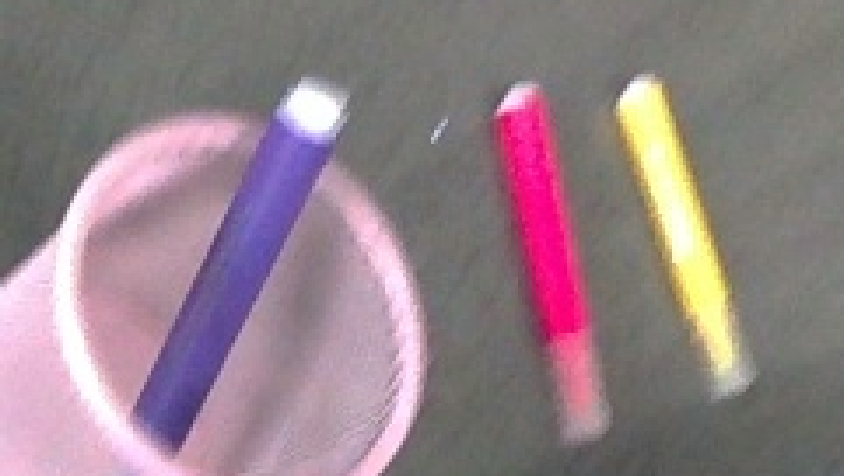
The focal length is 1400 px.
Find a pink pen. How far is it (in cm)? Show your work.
Location: (523, 117)
Opposite edges: (515, 89), (587, 439)
Size in pixels = sqrt((587 - 515)^2 + (439 - 89)^2) = 357 px
Actual size ≈ 14.2 cm
Distance from the camera = focal length * actual size / size in pixels = 1400 * 14.2 / 357 = 55.7 cm
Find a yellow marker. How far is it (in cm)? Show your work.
Location: (646, 117)
Opposite edges: (633, 83), (736, 391)
Size in pixels = sqrt((736 - 633)^2 + (391 - 83)^2) = 325 px
Actual size ≈ 14.1 cm
Distance from the camera = focal length * actual size / size in pixels = 1400 * 14.1 / 325 = 60.7 cm
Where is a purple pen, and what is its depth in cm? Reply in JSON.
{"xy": [295, 141], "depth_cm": 29.0}
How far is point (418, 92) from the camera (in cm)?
52.5
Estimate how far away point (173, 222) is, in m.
0.315
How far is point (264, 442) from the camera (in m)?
0.326
